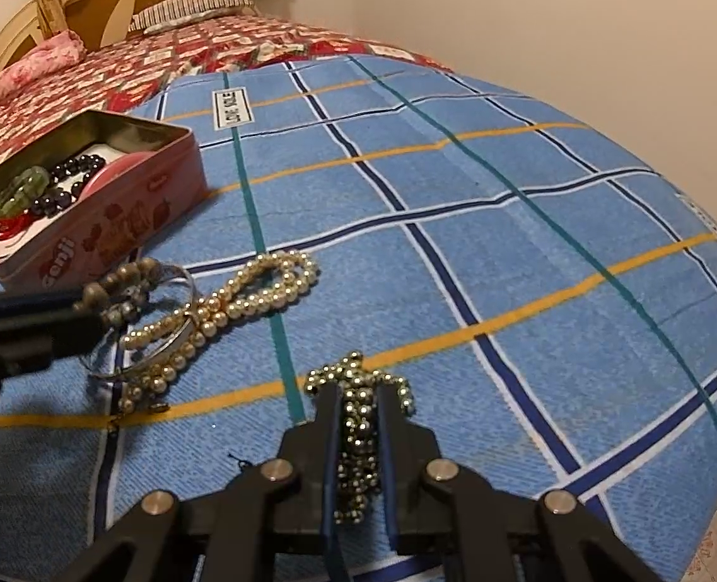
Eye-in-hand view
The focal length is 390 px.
Nearer to camera: the spot at (60, 208), or the spot at (497, 454)?
The spot at (497, 454).
Report the point-to-point distance between the spot at (497, 454) and the spot at (173, 498). (in cm)
Approx. 9.7 cm.
Camera-to-spot at (285, 317) range (cm)?
Approx. 16.4 cm.
Which one is more in the foreground, the spot at (448, 191) or the spot at (79, 243)?
The spot at (79, 243).
